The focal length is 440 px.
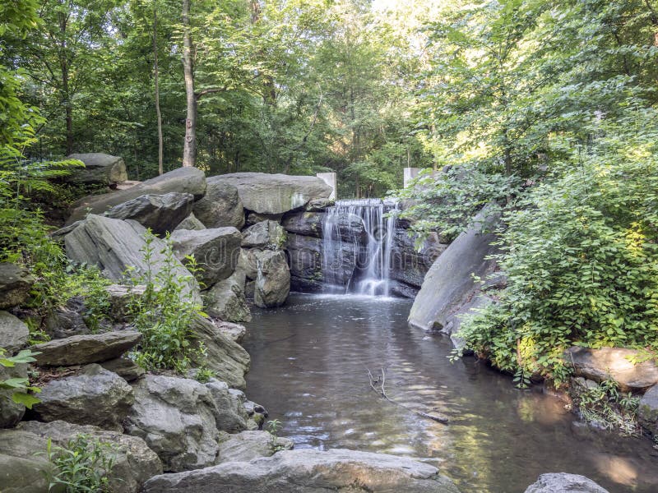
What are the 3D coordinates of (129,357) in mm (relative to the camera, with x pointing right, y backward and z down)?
(-1784, -3934, 989)

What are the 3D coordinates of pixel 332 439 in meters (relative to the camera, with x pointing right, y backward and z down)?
(0.04, -4.33, 1.90)

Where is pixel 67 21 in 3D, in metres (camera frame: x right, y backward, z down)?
(-7.05, -11.87, -6.07)

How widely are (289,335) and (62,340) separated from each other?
5734 mm

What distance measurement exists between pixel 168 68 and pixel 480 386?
1508 cm

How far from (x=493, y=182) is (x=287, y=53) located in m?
10.3

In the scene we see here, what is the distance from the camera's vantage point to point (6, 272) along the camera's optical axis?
10.6ft

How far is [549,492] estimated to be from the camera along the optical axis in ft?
9.06

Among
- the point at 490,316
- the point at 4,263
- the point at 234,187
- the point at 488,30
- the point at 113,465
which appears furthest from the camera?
the point at 234,187

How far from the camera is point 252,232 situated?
13.6 meters

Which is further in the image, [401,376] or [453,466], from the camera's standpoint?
[401,376]

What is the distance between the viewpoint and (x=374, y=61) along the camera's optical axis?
23438 mm

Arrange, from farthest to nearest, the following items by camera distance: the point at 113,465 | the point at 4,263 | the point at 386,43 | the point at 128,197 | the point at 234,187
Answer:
the point at 386,43 > the point at 234,187 > the point at 128,197 > the point at 4,263 > the point at 113,465

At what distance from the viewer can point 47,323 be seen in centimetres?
374

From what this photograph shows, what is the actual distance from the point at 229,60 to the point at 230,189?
4084 mm

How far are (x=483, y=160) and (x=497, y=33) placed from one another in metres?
2.15

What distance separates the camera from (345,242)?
47.1 feet

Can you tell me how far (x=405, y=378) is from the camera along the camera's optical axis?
6137 mm

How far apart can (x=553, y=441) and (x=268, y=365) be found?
398cm

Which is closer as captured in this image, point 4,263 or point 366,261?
point 4,263

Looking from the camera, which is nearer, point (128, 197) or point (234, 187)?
point (128, 197)

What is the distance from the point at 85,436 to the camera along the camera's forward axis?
2.56 meters

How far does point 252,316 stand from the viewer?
10742 millimetres
